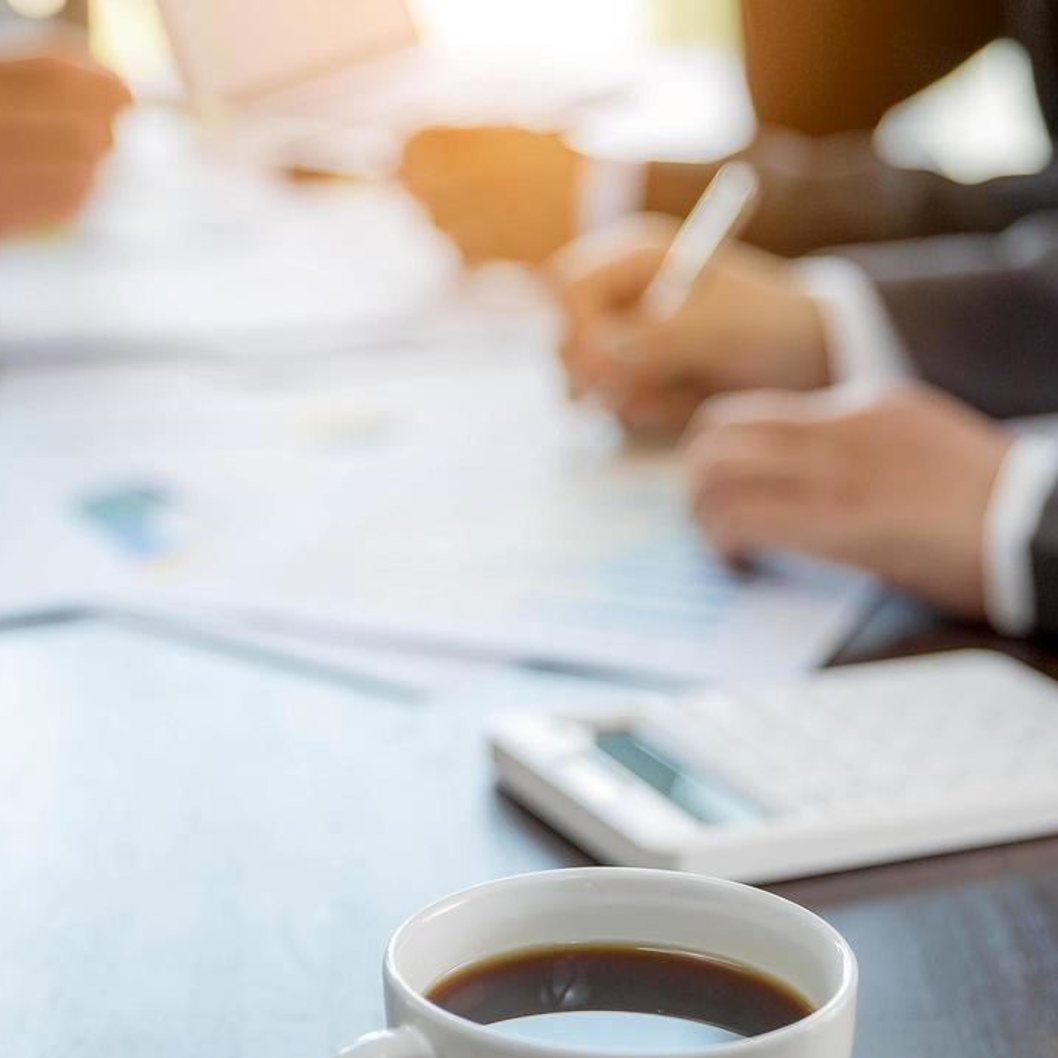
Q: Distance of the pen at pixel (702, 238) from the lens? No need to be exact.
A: 123 centimeters or so.
